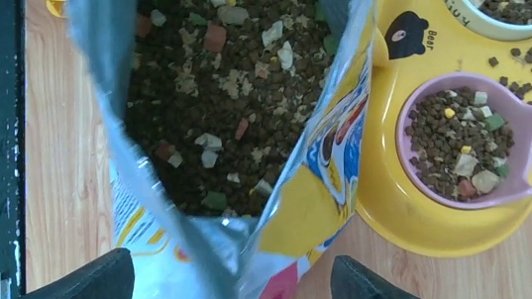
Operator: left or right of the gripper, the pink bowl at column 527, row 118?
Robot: right
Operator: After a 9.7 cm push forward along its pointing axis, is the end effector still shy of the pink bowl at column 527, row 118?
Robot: Yes
